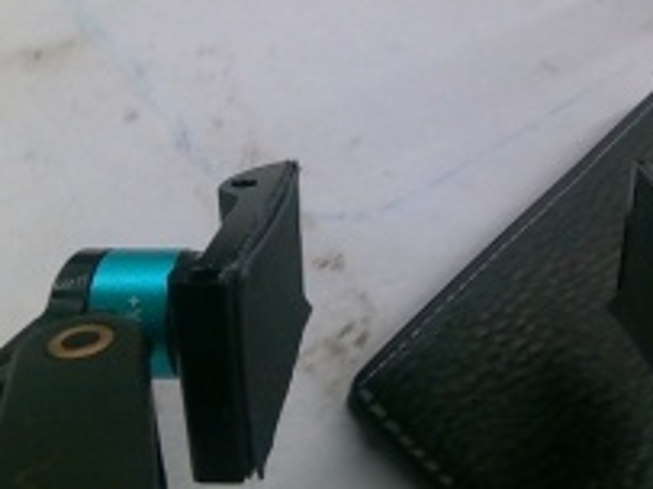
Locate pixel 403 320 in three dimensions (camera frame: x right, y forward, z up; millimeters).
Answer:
(15, 133, -14)

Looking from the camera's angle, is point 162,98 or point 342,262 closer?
point 342,262

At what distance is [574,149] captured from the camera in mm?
160

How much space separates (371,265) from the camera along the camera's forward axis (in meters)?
0.140

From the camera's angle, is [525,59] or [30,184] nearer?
[30,184]

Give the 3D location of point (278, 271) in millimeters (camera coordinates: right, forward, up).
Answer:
(-6, 90, -3)

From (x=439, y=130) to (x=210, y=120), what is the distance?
0.171 feet

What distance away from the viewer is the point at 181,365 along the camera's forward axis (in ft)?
0.257

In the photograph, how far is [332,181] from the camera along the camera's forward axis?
15.1 centimetres

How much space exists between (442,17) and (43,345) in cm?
14.6

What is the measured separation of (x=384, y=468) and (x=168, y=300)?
2.27 inches

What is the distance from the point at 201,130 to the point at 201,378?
3.51 inches

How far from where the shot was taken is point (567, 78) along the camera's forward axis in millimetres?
174

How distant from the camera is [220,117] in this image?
0.159m

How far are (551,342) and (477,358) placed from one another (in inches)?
0.64

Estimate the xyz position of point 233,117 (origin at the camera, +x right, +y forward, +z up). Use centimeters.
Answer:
(-2.1, 15.9, 2.9)

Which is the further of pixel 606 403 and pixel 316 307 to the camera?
pixel 316 307

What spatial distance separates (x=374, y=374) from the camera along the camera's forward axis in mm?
121

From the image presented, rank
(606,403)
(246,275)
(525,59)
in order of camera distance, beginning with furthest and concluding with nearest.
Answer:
(525,59) > (606,403) > (246,275)

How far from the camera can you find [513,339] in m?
0.126

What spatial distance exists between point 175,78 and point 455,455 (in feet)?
0.345

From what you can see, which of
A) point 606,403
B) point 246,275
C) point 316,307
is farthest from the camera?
point 316,307

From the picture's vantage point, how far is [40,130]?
0.154 meters
